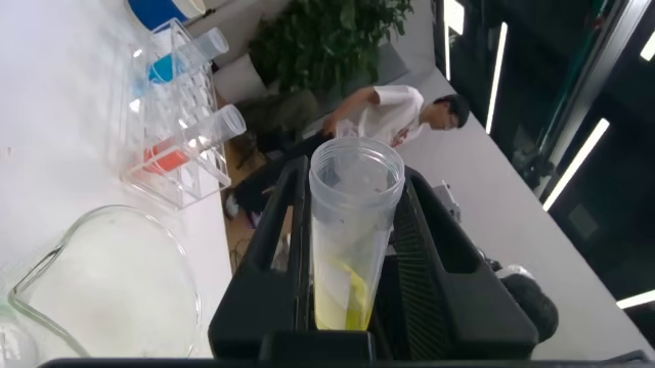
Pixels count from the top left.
Let me know how far beyond point (500,259) point (626,300) sits along the viewing direction. A rough figure will do. Write numbers in words. -> One hundred thirty-six centimetres.
In this picture, how far from the camera is point (30,174)? A rough figure will do. Write numbers in words. -> Twenty-three centimetres.
How far from the camera would you say point (214,196) is? A rough figure will do. Write numbers in words. -> Forty-seven centimetres.
From where the camera sits, does point (540,112) lie nearer than point (130,36)? Yes or no? -> No.
What's the distance from my viewpoint to point (190,31)? A rough figure will do. Write numbers in words. -> Two hundred seventy-nine centimetres.
Next, the distance between point (500,259) and point (214,196). A rough figure will do. Write numbers in words. -> Two hundred ninety-two centimetres.
Checking: how far is point (626,300) from point (540,112)? A rough figure will do. Write numbers in words. -> Two hundred sixty-one centimetres.
